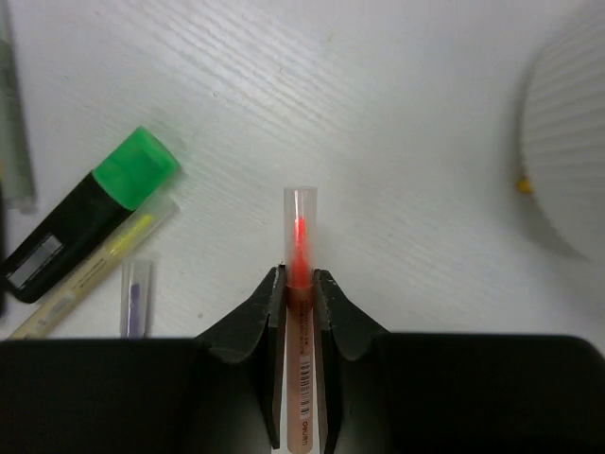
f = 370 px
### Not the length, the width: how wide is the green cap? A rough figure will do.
34 mm.

